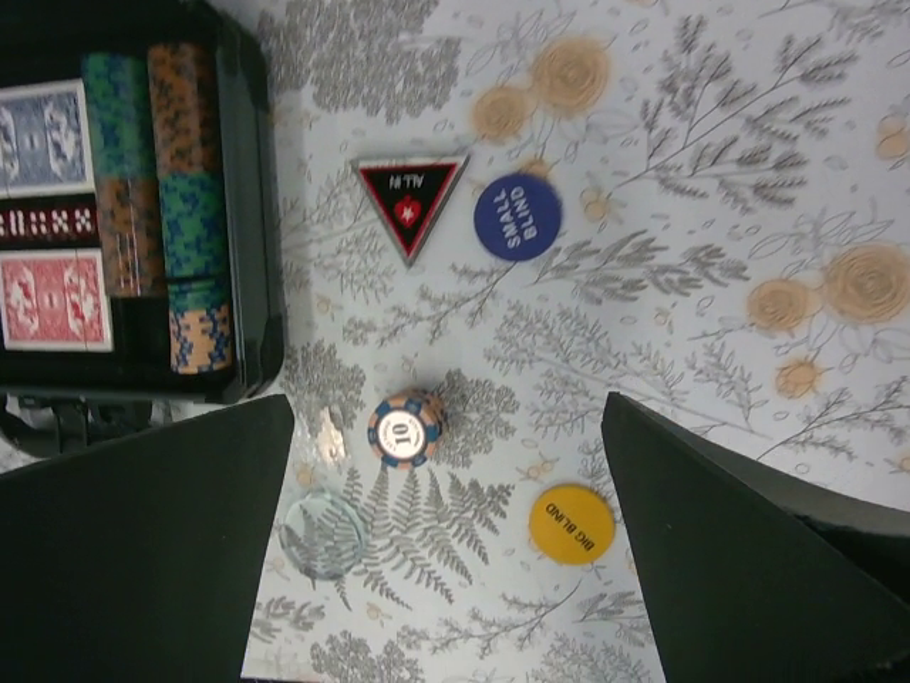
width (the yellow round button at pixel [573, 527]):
5 cm
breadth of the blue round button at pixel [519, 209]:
5 cm
